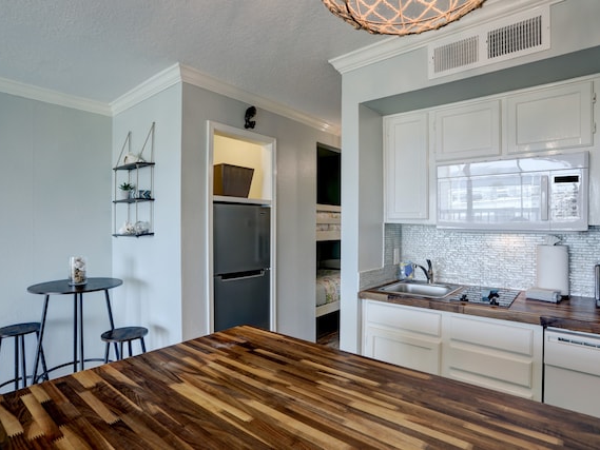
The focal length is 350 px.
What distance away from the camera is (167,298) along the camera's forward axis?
272 centimetres

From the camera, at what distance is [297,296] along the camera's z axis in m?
3.57

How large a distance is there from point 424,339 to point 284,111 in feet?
7.72

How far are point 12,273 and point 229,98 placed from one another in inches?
88.4

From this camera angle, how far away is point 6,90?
2.73 meters

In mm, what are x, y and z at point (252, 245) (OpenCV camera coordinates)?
(-416, 175, 3079)

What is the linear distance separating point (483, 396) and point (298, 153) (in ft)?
9.61

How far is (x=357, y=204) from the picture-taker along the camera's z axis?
2443 millimetres

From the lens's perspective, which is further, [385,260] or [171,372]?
[385,260]

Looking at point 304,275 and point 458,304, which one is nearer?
point 458,304

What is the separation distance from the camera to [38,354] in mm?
2516

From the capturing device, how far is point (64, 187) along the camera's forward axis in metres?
3.08

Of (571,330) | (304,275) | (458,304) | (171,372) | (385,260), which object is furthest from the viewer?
(304,275)

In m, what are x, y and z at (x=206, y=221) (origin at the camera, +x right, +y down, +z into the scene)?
(-0.74, -0.03, 2.76)

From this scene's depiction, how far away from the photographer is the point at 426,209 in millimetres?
2529

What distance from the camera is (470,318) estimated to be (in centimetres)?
205

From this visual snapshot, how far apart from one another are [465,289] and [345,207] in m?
1.03

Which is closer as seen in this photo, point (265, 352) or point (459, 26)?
point (265, 352)

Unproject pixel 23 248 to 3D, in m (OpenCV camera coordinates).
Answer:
(-2.26, 0.19, 2.84)

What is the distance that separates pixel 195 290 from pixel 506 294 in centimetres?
217

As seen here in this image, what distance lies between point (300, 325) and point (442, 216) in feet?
6.06

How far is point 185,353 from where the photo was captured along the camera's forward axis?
132 cm

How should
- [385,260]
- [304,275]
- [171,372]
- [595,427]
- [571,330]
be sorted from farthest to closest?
[304,275], [385,260], [571,330], [171,372], [595,427]
